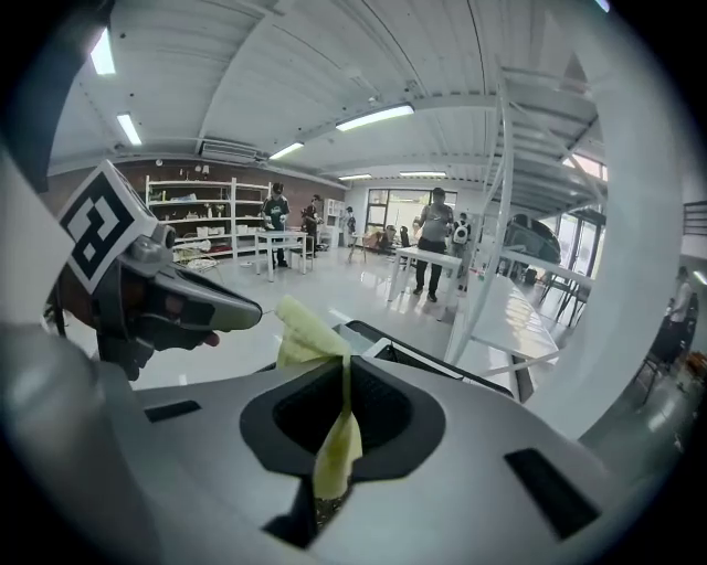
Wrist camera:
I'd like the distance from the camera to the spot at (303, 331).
The depth is 11cm.
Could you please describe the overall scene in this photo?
This is a wide fisheye view of a bright indoor workspace with a glossy pale floor, a white ceiling and long ceiling lights. Several people are standing around the room near white tables, with shelves along a brown wall and large windows at the back. Grey gripper equipment fills the foreground, including a device on the left with a black-and-white square marker.
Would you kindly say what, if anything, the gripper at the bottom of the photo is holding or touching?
It appears to be touching a thin, limp, pale yellow-green piece of material that hangs across its dark opening.
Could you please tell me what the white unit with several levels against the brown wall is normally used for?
It is a shelving unit, normally used for storing and displaying items.
